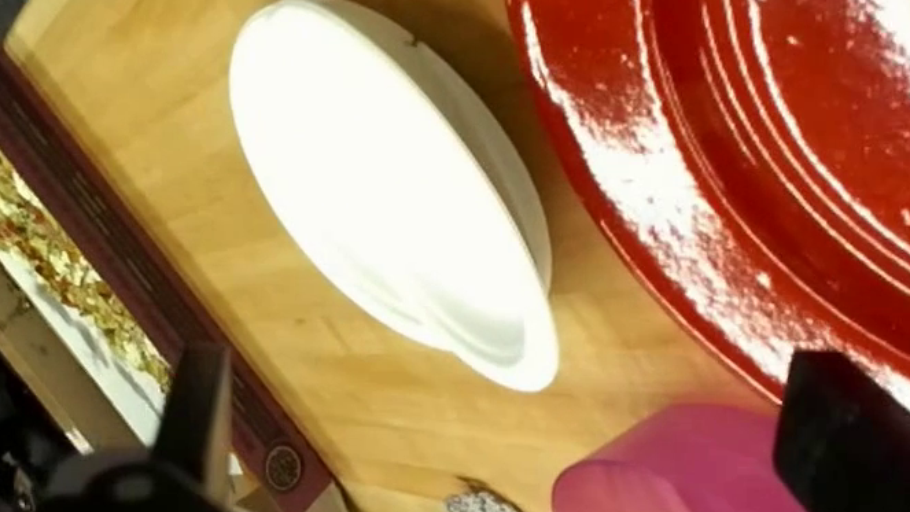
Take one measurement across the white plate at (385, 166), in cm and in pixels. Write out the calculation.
Actual size ≈ 16.1 cm
Opposite edges: (253, 17), (556, 366)
Apparent size = √((556 - 253)² + (366 - 17)²) = 462 px
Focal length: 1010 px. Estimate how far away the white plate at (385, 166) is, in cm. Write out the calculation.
Distance from the camera = focal length × actual size / apparent size = 1010 × 16.1 / 462 = 35.2 cm
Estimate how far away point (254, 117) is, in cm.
41.0
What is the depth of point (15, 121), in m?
0.621
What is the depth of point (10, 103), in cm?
62.2
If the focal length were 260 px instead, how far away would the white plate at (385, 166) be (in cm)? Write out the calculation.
Distance from the camera = focal length × actual size / apparent size = 260 × 16.1 / 462 = 9.1 cm
